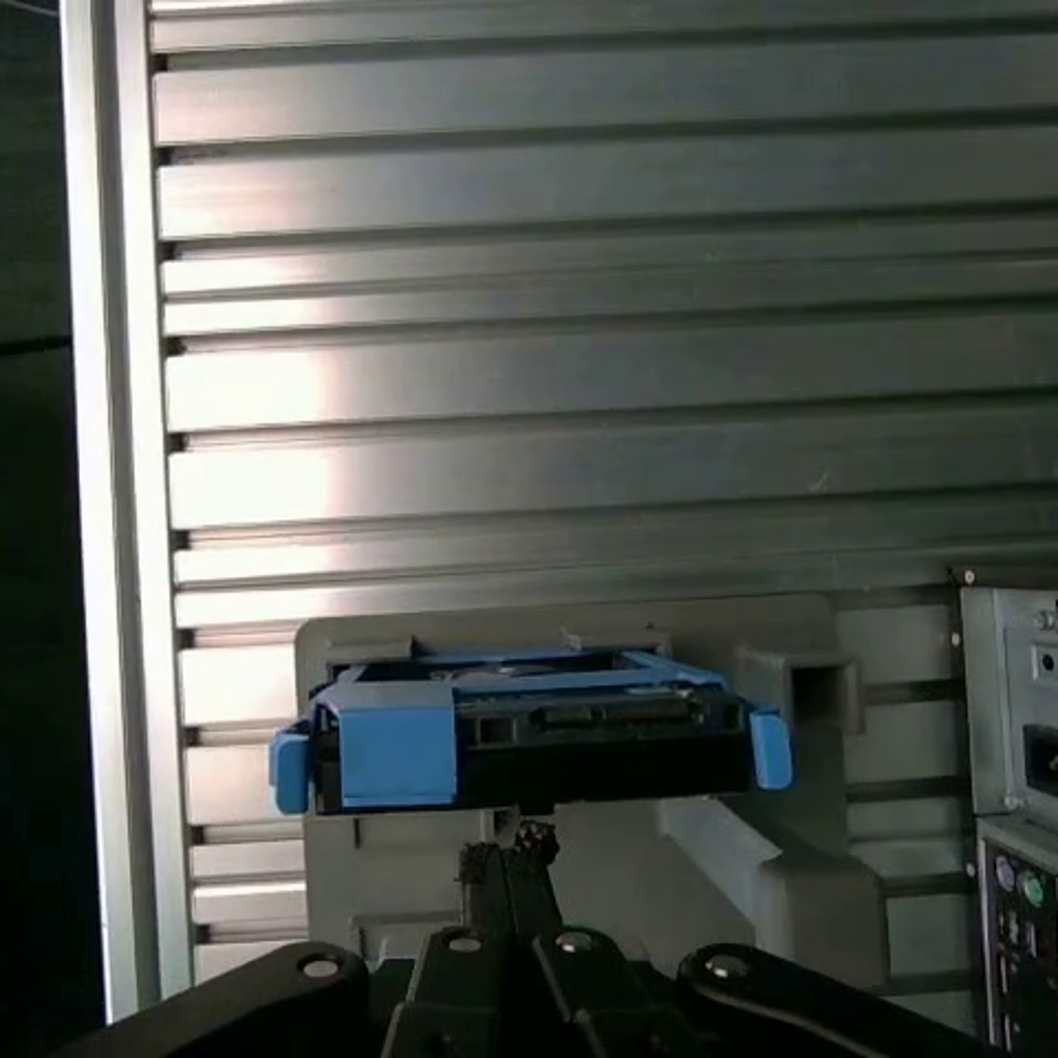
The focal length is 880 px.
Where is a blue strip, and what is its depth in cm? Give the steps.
Pixel: (765, 726)
Opposite edges: (767, 711), (776, 788)
Span in pixels = sqrt((776 - 767)^2 + (788 - 711)^2) = 78 px
Real span ≈ 1.7 cm
Distance from the camera = focal length * real span / span in pixels = 880 * 1.7 / 78 = 19.2 cm
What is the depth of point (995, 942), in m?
0.336
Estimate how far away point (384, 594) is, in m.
0.352
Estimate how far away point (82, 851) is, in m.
1.131
